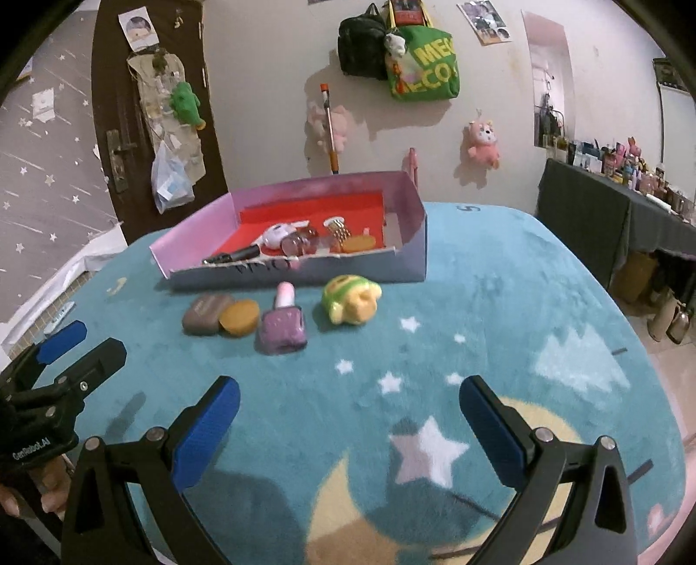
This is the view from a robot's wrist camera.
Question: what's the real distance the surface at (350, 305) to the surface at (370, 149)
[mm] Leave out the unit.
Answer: 1250

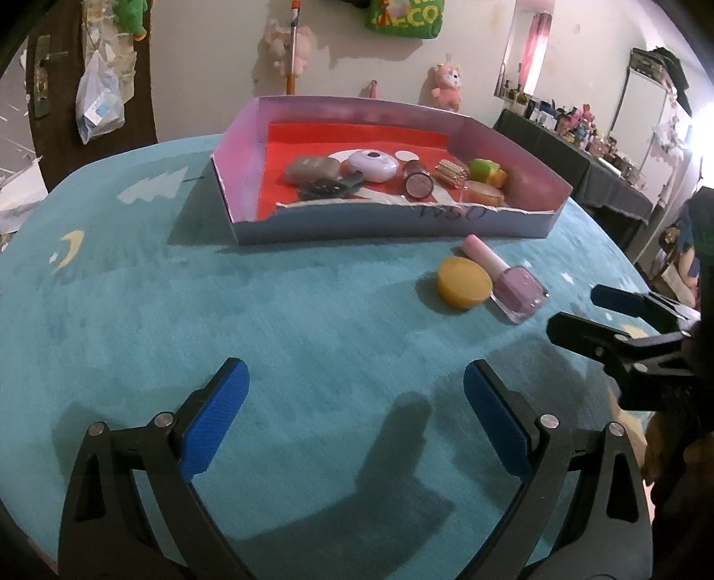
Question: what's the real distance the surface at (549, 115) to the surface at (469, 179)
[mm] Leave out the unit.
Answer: 1513

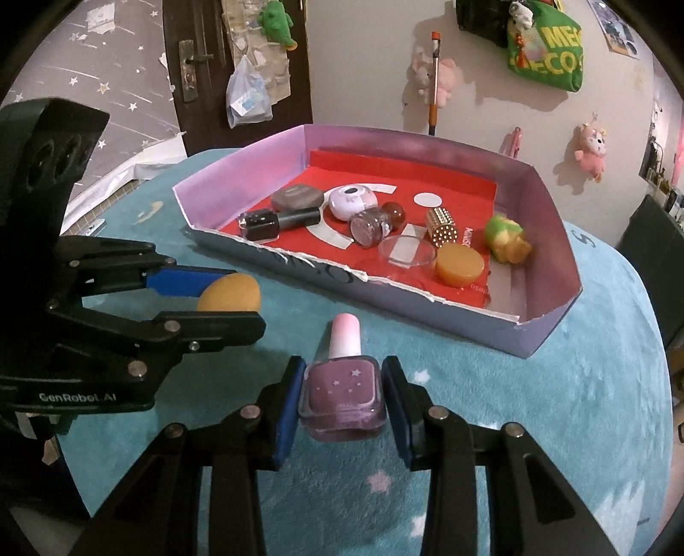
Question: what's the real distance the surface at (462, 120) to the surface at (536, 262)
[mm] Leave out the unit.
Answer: 1114

